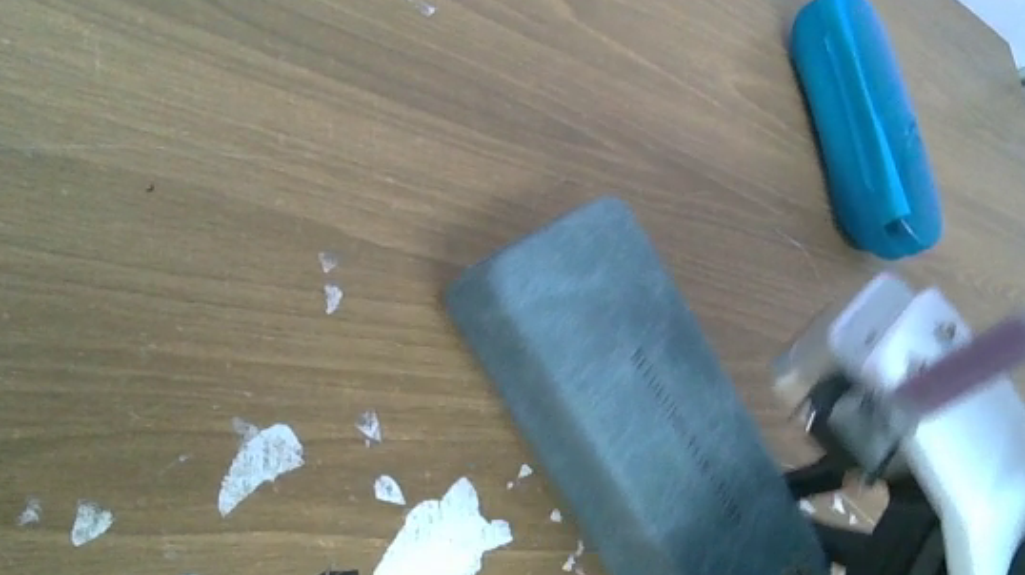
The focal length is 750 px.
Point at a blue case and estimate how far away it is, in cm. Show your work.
Location: (879, 174)
Endpoints: (817, 136), (911, 110)
Size in the image = √((911 − 817)² + (136 − 110)²) = 98 px
True size ≈ 5.2 cm
Distance from the camera = focal length × true size ÷ size in the image = 750 × 5.2 ÷ 98 = 39.8 cm
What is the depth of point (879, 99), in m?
0.40
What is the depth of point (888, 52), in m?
0.42
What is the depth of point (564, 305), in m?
0.22
